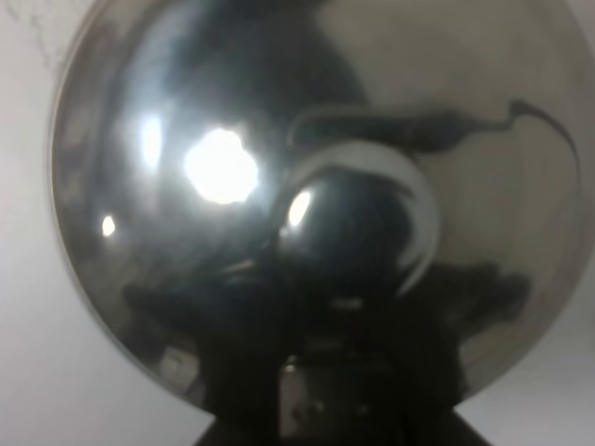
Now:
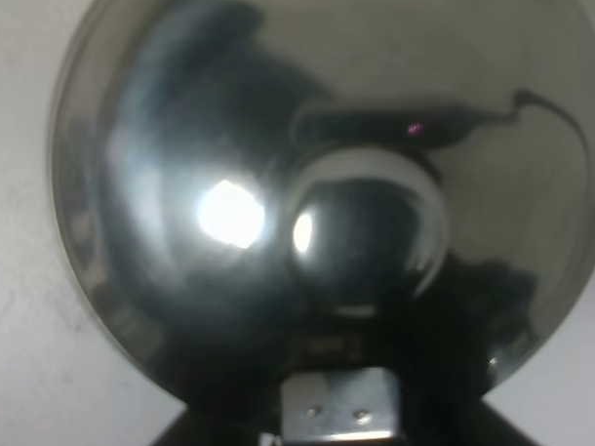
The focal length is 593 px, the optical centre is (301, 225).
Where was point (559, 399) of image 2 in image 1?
out of view
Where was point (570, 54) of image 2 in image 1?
out of view
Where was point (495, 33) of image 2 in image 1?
out of view
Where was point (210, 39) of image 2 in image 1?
out of view
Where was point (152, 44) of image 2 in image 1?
out of view
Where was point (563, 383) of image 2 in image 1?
out of view
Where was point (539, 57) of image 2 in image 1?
out of view
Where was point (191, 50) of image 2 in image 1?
out of view
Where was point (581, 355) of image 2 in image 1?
out of view
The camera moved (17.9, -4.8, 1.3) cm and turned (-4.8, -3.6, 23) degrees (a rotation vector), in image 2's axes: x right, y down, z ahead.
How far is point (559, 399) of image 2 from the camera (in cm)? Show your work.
In image 1: out of view, so can't triangulate
Depth ≈ 19.3 cm
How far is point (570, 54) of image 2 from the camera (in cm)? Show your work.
In image 1: out of view, so can't triangulate
Depth ≈ 17.4 cm
